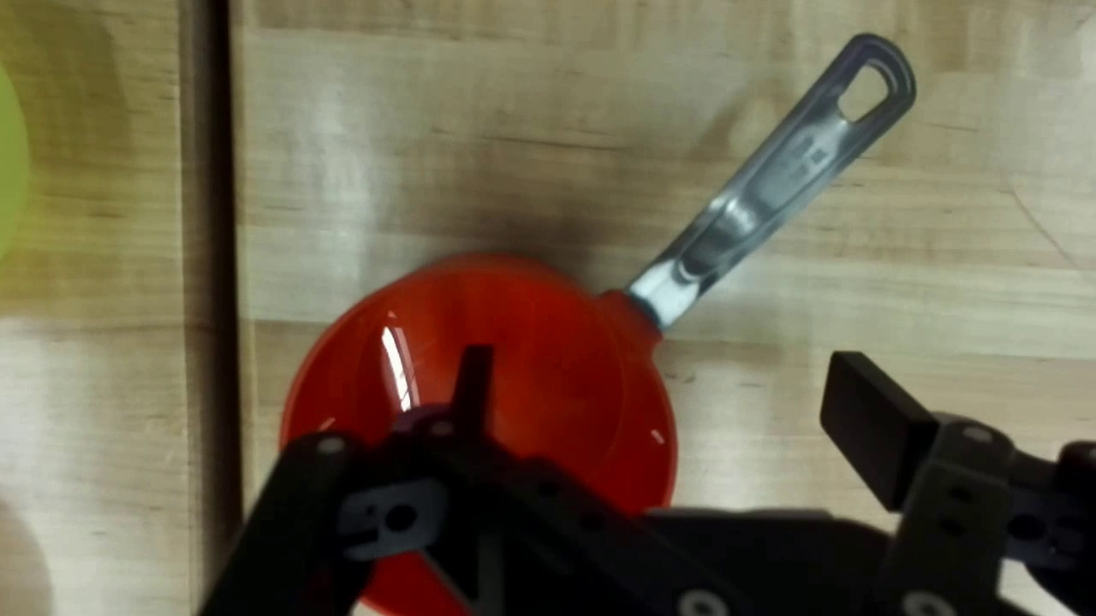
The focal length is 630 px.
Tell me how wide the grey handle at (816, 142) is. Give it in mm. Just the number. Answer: 16
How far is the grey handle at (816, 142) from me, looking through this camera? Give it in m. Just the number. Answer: 0.136
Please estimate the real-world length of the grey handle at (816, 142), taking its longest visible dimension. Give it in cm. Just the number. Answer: 8.0
